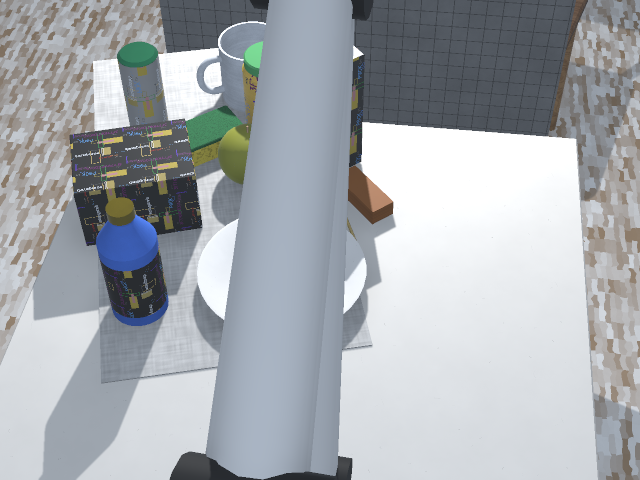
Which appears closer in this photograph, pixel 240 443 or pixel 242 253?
pixel 240 443

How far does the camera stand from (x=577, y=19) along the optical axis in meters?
2.421

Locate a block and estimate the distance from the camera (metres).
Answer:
[368, 197], 1.286 metres

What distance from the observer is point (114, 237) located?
108.5cm

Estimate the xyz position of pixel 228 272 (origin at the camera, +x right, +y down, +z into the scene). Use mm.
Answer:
(-110, 39, 1219)

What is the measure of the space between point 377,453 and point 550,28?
2.864 ft

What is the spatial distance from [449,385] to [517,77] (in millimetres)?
772

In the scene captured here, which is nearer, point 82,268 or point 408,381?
point 408,381

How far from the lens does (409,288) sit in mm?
1211

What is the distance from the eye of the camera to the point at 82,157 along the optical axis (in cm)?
123.7

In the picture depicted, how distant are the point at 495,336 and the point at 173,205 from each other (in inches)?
16.44

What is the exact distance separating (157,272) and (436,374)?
33.1cm

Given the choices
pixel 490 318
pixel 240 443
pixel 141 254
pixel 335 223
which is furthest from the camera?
pixel 490 318

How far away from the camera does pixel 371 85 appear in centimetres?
177.5

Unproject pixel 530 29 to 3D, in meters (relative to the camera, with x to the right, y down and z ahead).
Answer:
(0.343, -0.343, 1.650)

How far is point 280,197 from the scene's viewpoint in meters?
0.483

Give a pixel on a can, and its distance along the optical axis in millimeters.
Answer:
(142,83), 1315 millimeters

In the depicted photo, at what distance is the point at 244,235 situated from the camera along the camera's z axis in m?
0.483

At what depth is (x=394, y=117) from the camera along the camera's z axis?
182.1cm
